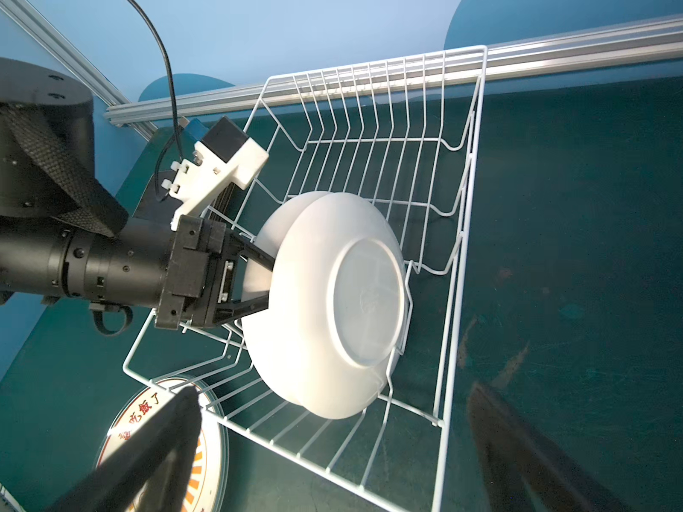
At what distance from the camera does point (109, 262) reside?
0.561 ft

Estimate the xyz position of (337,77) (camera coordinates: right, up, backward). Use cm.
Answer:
(-0.6, 26.2, -43.2)

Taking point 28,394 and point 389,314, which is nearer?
point 389,314

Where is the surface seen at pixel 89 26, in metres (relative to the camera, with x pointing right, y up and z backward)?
(-0.524, 0.444, -0.536)

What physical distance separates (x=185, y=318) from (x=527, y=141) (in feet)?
1.51

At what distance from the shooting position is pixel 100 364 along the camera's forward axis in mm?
482

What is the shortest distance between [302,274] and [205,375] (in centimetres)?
26.3

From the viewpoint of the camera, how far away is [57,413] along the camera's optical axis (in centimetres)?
47.0

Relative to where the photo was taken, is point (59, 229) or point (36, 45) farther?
point (36, 45)

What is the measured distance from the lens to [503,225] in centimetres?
37.0

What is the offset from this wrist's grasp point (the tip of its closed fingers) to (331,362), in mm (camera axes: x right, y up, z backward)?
(-3, -36, -140)

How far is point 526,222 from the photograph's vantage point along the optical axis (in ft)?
1.19

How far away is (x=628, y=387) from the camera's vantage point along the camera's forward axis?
0.932 ft

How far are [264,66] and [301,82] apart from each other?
11.5 centimetres

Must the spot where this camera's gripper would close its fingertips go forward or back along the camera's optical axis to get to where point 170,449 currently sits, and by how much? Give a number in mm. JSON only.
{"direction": "back", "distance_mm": 18}

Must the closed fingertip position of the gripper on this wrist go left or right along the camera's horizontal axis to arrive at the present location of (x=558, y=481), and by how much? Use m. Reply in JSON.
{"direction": "right", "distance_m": 0.050}

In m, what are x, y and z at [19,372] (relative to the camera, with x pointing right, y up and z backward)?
(-0.616, -0.208, -0.534)

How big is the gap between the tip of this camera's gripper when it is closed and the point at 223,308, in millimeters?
119

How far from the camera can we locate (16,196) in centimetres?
13.9

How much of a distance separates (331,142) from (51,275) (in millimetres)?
420

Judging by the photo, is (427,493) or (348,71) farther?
(348,71)

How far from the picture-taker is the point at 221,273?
0.616ft

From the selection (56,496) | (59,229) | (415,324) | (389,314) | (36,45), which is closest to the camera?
(59,229)

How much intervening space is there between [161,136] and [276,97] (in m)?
0.43

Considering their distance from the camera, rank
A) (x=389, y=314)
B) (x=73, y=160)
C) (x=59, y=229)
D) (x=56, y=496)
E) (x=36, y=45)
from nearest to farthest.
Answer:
(x=73, y=160) → (x=59, y=229) → (x=389, y=314) → (x=56, y=496) → (x=36, y=45)

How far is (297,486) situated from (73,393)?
429 mm

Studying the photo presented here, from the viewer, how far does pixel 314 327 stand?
0.23m
